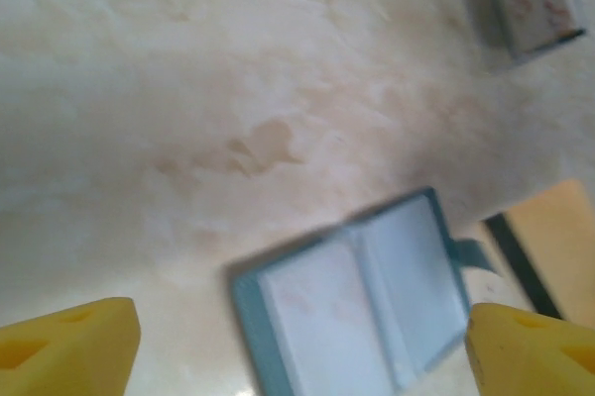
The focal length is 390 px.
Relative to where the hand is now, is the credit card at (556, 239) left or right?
Right.
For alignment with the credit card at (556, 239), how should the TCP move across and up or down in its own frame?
Right: 12.9 cm, down: 4.3 cm.
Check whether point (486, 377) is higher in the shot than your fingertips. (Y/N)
N.
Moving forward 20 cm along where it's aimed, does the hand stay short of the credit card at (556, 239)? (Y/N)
N.
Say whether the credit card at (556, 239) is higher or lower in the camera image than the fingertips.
Higher.
